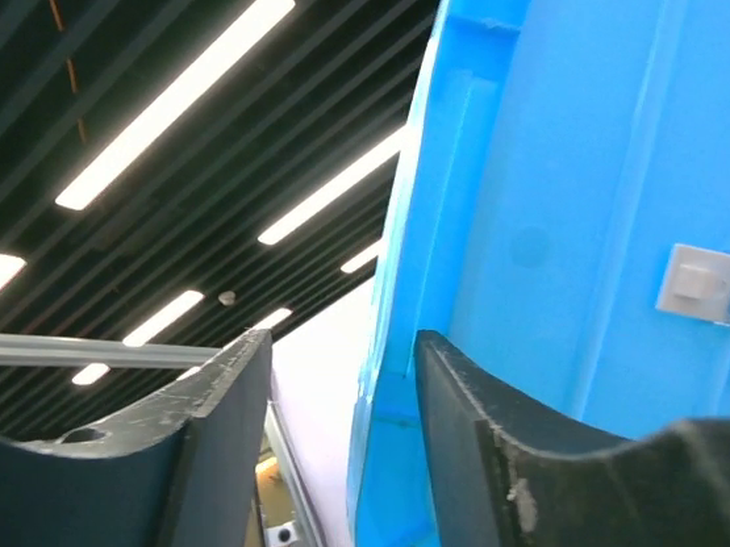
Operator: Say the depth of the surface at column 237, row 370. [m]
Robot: approximately 0.11 m
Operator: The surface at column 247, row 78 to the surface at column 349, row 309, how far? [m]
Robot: approximately 1.46 m
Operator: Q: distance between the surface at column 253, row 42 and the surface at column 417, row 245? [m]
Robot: approximately 1.88 m
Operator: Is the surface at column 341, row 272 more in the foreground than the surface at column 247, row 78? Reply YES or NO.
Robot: NO
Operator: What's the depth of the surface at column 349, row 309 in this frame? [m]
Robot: approximately 0.97 m
